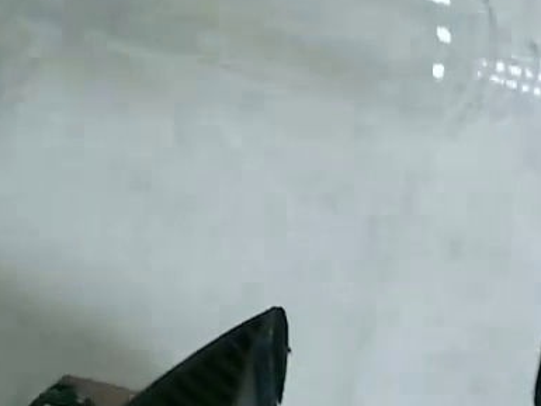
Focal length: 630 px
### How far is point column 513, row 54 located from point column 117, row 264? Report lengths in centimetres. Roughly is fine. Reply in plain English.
approx 14cm

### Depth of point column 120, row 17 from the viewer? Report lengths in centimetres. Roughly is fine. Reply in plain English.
19cm.

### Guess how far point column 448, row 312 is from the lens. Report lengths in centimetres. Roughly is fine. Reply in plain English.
The camera is 21cm from point column 448, row 312.

